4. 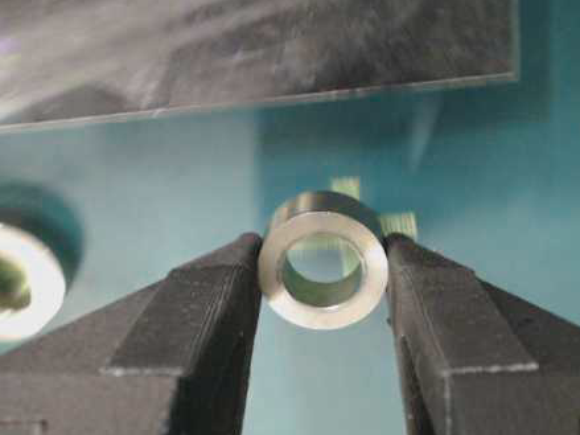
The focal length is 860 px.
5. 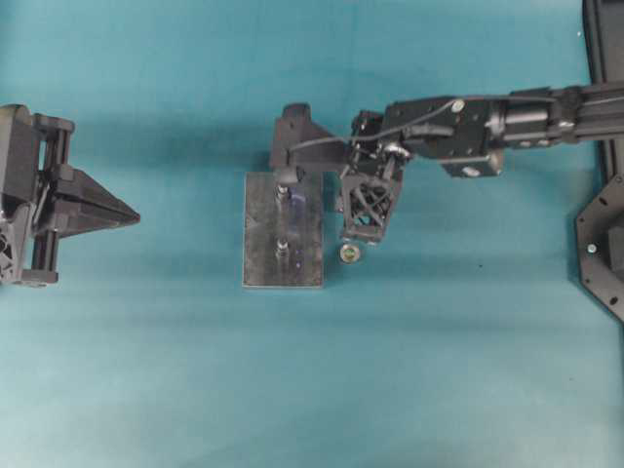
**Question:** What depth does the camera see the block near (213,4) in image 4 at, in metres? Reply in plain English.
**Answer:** I'd estimate 0.134 m.

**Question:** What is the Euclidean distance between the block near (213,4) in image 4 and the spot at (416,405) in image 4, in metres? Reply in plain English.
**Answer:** Looks like 0.069 m.

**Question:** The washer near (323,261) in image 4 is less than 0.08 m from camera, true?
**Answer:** no

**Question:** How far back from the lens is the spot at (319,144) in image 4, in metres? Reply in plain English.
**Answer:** 0.170 m from the camera.

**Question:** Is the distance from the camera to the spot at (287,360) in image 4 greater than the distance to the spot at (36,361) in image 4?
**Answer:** yes

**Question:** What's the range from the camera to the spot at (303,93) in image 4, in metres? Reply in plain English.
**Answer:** Looks like 0.139 m.

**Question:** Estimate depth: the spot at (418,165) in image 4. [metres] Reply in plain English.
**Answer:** 0.170 m or so.

